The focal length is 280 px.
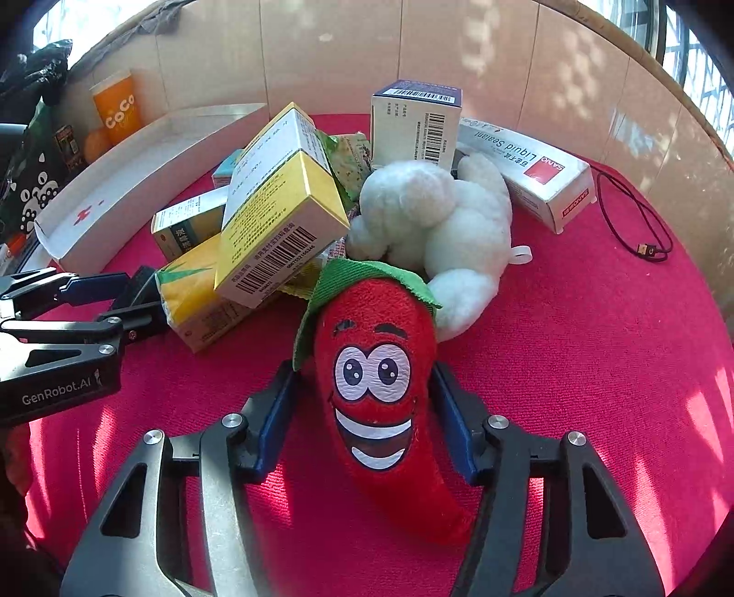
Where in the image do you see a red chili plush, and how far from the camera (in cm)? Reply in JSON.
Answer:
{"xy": [376, 367], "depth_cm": 8.4}

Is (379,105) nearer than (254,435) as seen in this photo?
No

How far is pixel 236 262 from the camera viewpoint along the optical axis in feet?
0.305

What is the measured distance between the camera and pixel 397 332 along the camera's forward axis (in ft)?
0.289

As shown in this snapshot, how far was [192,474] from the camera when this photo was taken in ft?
0.203

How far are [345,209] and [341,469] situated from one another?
0.130 meters

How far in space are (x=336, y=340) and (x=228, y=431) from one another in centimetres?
4.5

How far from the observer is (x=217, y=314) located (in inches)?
4.86

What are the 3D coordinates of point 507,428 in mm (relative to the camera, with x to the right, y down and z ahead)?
(43, 38, 71)

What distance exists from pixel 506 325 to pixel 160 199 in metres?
0.300

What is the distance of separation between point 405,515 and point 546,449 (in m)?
0.050

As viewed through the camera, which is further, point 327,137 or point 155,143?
point 155,143

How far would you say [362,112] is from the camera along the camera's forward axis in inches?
14.08

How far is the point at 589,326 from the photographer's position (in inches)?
5.49

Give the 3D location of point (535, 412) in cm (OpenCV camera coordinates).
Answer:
(8.4, 5.4, 11.2)

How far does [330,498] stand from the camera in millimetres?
93

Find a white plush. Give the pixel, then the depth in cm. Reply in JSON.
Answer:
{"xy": [436, 220], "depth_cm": 12.7}

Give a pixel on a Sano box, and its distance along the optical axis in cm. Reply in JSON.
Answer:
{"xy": [527, 170], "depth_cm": 14.1}

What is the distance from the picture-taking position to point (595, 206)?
0.230 metres

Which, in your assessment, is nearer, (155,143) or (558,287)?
(558,287)

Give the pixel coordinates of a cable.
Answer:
(637, 216)
